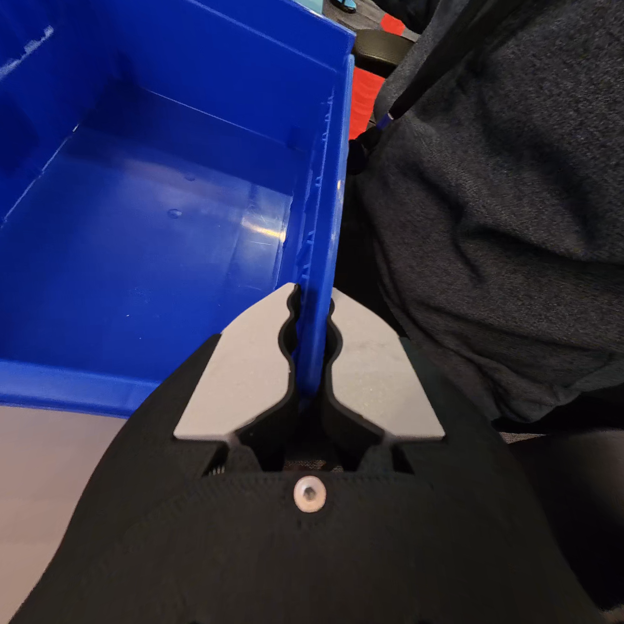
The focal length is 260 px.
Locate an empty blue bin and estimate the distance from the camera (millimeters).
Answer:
(141,243), 195 millimeters

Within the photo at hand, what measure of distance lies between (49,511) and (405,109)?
0.407 metres

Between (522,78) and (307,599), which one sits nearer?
(307,599)

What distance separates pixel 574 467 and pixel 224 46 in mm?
446

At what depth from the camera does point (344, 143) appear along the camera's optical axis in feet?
0.498

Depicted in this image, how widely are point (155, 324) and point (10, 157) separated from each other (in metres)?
0.140

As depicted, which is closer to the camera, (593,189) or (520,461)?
(593,189)

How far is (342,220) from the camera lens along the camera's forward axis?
0.324 m

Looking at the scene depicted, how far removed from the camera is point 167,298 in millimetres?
187

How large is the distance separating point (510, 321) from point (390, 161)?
19.7cm

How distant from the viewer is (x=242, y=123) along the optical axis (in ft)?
0.864

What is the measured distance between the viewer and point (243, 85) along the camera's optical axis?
234 mm

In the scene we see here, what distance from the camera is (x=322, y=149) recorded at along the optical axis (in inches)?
7.27

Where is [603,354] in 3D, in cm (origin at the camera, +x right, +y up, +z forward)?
(23.2, -3.4, 20.9)

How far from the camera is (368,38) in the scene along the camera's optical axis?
36.1 centimetres

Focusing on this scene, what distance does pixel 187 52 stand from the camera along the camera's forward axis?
21.6 centimetres

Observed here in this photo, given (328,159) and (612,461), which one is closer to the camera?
(328,159)

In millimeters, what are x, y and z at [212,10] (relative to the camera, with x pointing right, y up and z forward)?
(-74, 223, 194)
